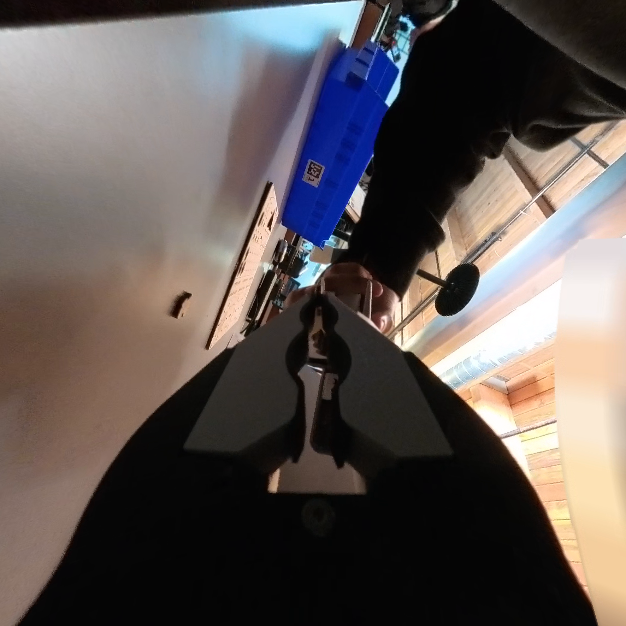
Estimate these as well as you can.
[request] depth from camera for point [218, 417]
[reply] Estimated at 7.2 cm.
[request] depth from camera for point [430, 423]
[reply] Estimated at 6.9 cm.
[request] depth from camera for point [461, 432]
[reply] Estimated at 6.7 cm.
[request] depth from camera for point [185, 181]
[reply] Estimated at 11.4 cm.
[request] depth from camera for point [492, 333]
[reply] Estimated at 282.4 cm.
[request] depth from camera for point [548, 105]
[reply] Estimated at 23.1 cm.
